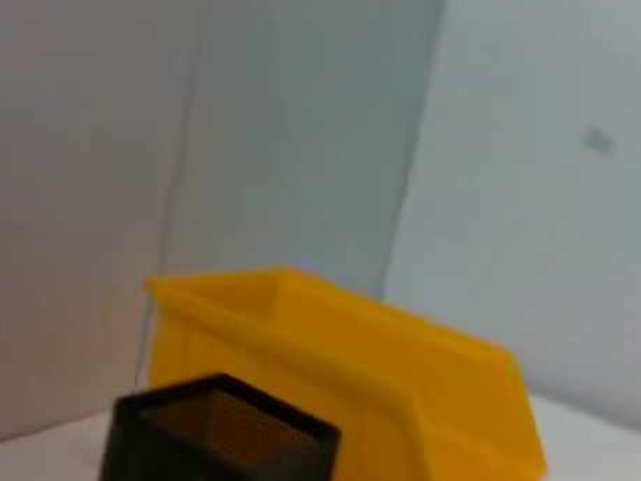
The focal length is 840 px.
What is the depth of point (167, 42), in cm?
57.9
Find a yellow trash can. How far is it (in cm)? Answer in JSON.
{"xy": [413, 420], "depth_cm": 40.6}
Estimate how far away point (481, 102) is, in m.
0.934
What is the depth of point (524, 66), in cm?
91.3
